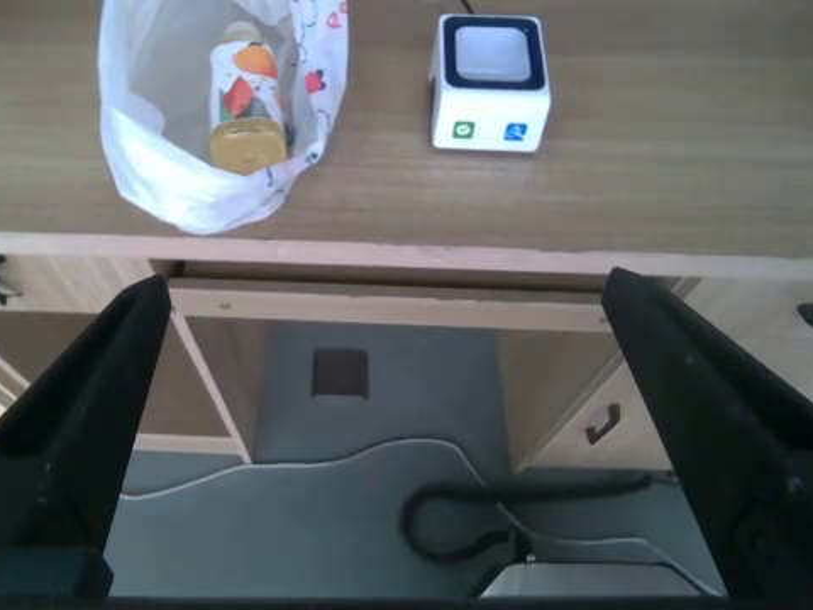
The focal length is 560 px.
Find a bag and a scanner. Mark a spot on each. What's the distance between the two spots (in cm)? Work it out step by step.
Bag: at (156, 153), depth ≈ 38.7 cm
Scanner: at (488, 83), depth ≈ 47.3 cm
Difference in the image plane ≈ 26.8 cm
Depth difference = 47.3 - 38.7 = 8.6 cm
Distance = sqrt(difference in the image plane^2 + depth difference^2) = sqrt(26.8^2 + 8.6^2) = 28.1 cm
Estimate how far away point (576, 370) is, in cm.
77.1
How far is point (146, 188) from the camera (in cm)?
41.1
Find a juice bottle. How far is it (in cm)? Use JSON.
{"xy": [248, 102], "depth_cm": 45.3}
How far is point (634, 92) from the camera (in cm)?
55.8
